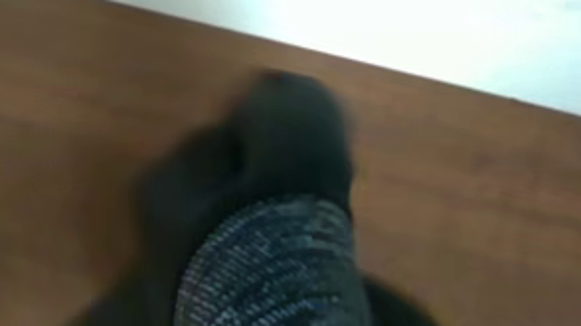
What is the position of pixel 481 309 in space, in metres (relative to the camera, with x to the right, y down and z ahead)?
(0.149, 0.116, 0.528)

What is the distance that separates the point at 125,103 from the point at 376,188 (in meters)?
0.242

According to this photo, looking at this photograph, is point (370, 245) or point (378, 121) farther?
point (378, 121)

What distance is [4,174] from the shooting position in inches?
21.89

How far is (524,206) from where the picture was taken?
1.857 ft

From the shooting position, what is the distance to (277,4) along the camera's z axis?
1.884 feet

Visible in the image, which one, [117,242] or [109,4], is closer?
[117,242]

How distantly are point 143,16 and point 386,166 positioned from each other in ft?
0.919

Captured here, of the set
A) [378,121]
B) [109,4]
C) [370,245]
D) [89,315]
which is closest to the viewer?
[89,315]

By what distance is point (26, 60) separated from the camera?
0.607 m

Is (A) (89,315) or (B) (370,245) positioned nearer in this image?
(A) (89,315)

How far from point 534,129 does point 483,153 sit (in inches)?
2.08

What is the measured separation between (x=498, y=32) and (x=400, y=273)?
0.685ft

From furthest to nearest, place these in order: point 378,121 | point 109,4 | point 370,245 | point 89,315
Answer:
point 109,4, point 378,121, point 370,245, point 89,315

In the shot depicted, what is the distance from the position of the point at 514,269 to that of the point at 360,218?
0.128 metres

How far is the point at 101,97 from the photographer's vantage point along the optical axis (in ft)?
1.942

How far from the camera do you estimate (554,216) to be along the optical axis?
563mm

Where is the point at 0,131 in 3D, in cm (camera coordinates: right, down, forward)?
(-27.2, -3.0, 57.4)

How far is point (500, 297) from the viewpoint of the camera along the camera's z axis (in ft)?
1.747

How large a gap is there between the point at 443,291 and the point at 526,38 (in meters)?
0.212

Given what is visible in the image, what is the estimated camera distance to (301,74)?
61.0 cm

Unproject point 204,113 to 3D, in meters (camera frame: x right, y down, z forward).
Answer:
(-0.081, -0.046, 0.589)

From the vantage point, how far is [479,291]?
534 mm
